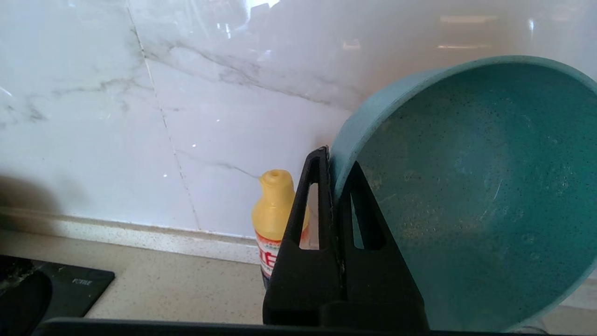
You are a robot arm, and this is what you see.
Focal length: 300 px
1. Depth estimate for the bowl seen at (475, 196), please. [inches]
6.6
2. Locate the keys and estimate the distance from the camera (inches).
no keys in this image
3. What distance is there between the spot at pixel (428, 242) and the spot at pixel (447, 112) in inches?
2.9
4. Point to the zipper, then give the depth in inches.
no zipper visible
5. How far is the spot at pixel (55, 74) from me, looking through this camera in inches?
16.7
